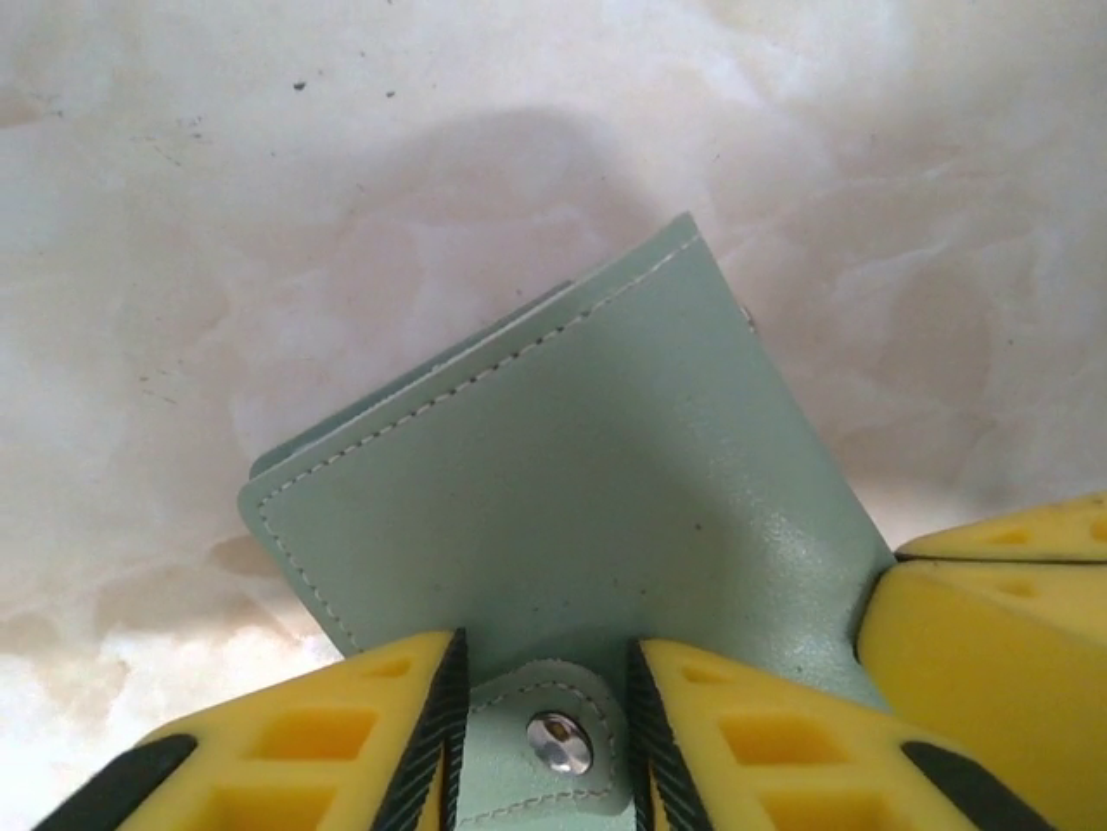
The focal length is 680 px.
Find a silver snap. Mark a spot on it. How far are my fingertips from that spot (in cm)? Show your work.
Where the fingertips would meet: pixel (547, 669), depth: about 9.4 cm
Silver snap: pixel (559, 743), depth: about 9.1 cm
Ahead = object depth - fingertip depth = 9.1 - 9.4 = -0.3 cm
Right of the fingertips: about 0.2 cm
Down from the fingertips: about 0.9 cm
Total distance = sqrt(ahead^2 + right^2 + down^2) = sqrt((-0.3)^2 + 0.2^2 + 0.9^2) = 1.0 cm
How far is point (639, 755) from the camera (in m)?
0.086
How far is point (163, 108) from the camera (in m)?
0.092
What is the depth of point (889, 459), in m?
0.122
